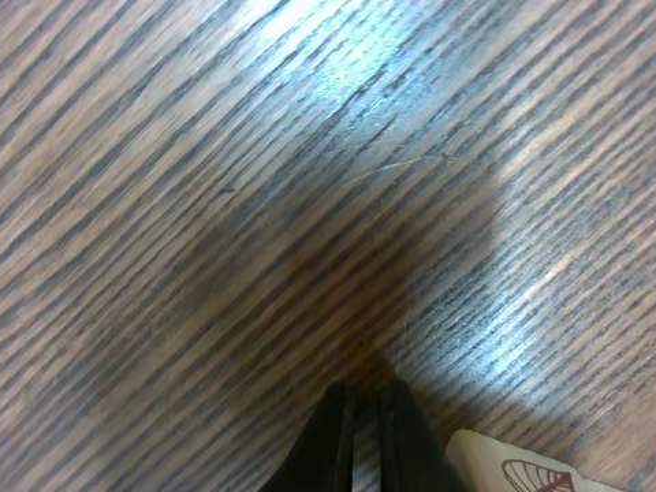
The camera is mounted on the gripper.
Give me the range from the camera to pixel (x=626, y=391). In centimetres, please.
9.4 centimeters
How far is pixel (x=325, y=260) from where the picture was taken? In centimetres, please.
9.3 centimeters
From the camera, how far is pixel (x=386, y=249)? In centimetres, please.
9.2 centimeters
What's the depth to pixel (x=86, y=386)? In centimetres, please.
10.0 centimeters
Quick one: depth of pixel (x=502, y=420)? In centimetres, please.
9.6 centimeters
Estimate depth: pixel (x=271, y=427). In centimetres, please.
9.9 centimeters
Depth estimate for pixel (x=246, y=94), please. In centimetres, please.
8.9 centimeters
